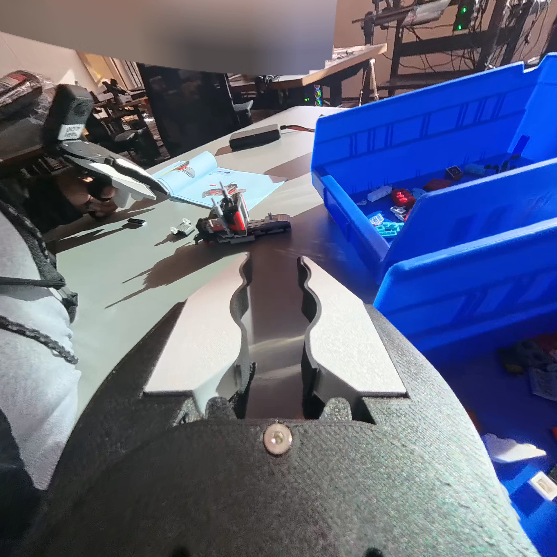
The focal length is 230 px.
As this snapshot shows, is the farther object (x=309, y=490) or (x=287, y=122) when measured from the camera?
(x=287, y=122)

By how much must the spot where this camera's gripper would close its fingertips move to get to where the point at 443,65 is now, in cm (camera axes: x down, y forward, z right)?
(-227.4, 235.7, 177.6)

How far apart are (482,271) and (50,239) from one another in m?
0.613

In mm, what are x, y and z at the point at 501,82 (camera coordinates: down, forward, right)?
(-232, 277, 265)

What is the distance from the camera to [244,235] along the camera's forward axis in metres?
0.294

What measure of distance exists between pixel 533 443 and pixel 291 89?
5.036ft

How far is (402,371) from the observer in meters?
0.070

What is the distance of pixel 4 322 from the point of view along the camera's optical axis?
17.7 centimetres

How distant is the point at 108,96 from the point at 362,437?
460.3cm

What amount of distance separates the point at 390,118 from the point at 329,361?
32.9cm

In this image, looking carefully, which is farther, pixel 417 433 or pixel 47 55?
pixel 47 55

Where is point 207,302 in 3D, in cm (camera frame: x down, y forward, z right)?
(1.0, 9.4, -2.8)

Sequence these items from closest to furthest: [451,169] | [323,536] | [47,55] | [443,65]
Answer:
[323,536] → [451,169] → [443,65] → [47,55]

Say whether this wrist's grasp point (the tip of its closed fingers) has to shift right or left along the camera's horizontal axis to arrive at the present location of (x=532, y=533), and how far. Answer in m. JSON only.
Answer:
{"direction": "right", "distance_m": 0.116}

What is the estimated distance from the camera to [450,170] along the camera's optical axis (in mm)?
314

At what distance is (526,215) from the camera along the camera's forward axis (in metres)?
0.156

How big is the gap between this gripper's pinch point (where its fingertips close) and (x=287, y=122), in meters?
0.677

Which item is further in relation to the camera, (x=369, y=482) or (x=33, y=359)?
(x=33, y=359)

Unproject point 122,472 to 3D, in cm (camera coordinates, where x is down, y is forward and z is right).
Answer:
(3.7, 4.5, -3.0)

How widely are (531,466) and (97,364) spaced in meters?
0.318

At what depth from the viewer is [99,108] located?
3424 millimetres

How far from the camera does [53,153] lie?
0.369m

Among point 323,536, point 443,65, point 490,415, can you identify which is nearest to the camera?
point 323,536

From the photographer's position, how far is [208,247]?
31.9cm

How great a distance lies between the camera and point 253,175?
45.4 centimetres

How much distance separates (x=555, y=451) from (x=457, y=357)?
0.187 ft

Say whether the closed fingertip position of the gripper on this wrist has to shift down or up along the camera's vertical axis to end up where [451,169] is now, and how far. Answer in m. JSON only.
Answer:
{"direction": "up", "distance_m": 0.132}
